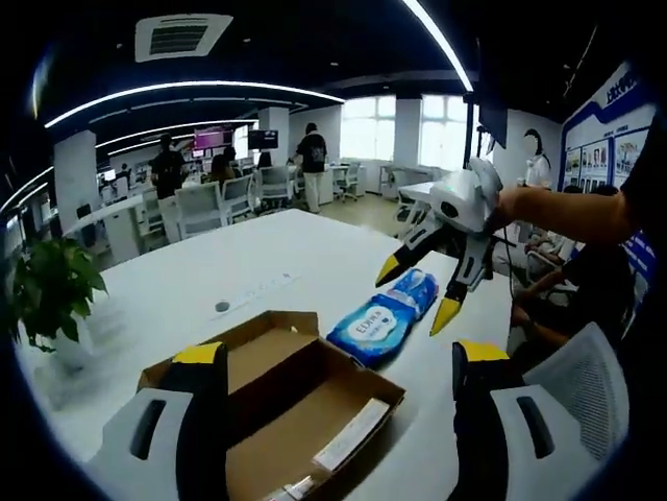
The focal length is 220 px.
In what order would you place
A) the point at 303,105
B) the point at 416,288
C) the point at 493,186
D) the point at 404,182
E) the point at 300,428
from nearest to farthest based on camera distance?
1. the point at 493,186
2. the point at 300,428
3. the point at 416,288
4. the point at 404,182
5. the point at 303,105

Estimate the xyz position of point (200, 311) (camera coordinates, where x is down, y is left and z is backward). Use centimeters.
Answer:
(15.6, 34.6, -44.6)

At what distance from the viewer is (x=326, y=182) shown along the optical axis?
4165 millimetres

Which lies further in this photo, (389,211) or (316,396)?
(389,211)

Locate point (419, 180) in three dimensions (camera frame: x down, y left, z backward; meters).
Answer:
(-1.429, -1.643, -4.302)

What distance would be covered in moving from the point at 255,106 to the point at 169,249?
6.45m

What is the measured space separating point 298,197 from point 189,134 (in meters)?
4.45

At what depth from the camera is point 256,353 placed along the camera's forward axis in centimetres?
31.9

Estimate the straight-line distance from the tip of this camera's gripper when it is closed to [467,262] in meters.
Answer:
0.18

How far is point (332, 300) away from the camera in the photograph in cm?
53.1

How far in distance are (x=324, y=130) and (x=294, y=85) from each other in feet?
5.92

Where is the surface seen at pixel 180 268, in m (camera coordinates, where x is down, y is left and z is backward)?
(0.072, 0.555, -0.612)

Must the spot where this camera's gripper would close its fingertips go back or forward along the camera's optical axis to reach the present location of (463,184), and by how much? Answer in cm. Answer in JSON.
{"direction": "forward", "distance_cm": 7.8}

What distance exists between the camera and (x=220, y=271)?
0.62 m

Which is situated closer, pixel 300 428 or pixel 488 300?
pixel 300 428

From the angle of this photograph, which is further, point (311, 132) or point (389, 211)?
point (389, 211)

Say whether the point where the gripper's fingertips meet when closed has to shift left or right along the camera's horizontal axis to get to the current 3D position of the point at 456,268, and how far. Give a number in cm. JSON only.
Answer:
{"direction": "right", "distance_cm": 13.8}

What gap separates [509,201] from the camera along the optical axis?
0.23 metres

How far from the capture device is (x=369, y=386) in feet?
0.87

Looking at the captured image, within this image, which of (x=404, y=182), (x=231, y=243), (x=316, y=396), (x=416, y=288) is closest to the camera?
(x=316, y=396)

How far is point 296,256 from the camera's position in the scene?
737 mm

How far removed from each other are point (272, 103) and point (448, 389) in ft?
23.25

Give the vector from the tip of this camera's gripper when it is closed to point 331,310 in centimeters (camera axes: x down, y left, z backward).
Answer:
(9.4, 2.0, -37.1)

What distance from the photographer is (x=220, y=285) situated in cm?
55.2

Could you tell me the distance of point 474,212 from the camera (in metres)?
0.20

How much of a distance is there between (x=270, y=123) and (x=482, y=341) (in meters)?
6.91

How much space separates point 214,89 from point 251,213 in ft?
11.28
